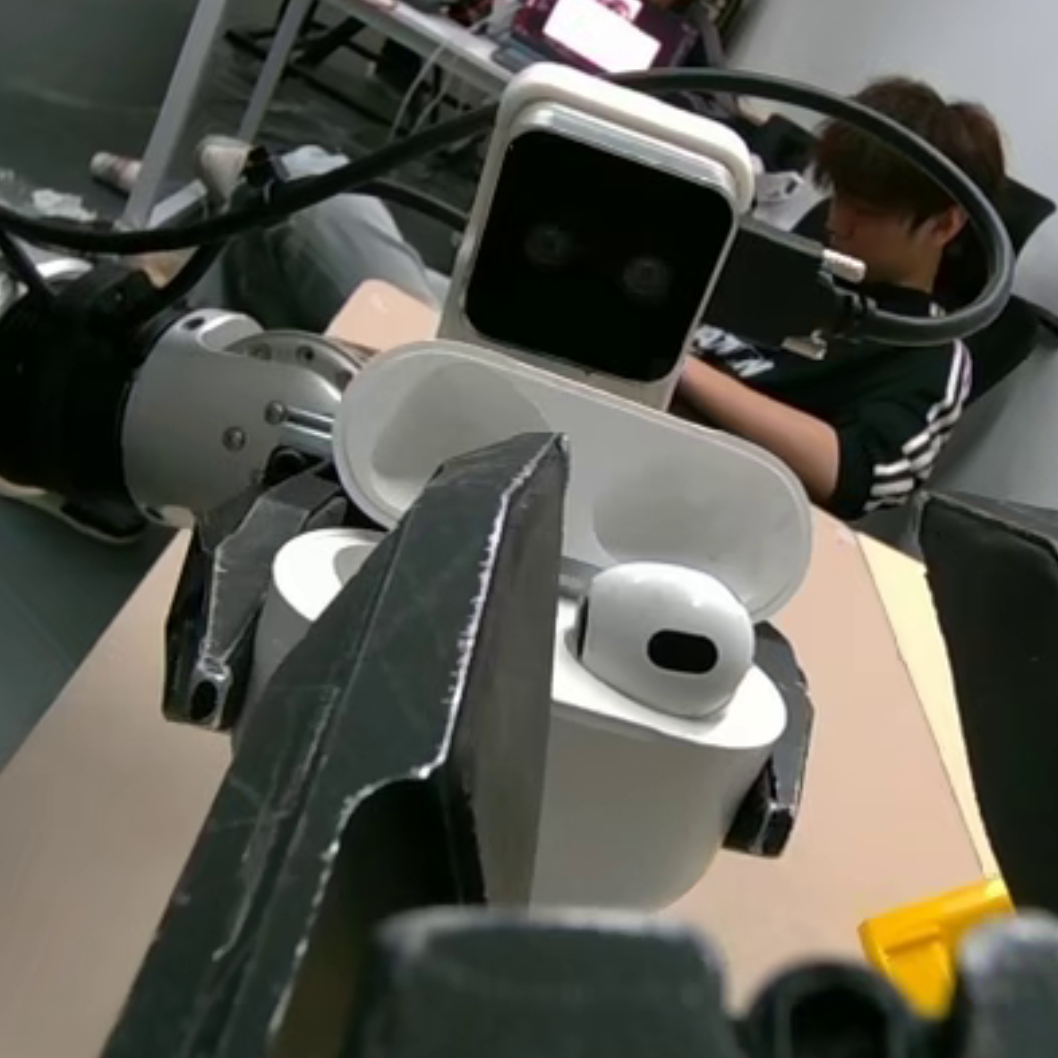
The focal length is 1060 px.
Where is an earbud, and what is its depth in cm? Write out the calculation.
Pixel: (661, 632)
Edge pixels: (585, 594), (744, 673)
Apparent size = sqrt((744 - 585)**2 + (673 - 594)**2) = 178 px
Real size ~ 2.0 cm
Distance = focal length * real size / apparent size = 1060 * 2.0 / 178 = 11.9 cm
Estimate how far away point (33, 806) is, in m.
0.276
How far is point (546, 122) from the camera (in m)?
0.174
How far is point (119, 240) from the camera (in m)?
0.263
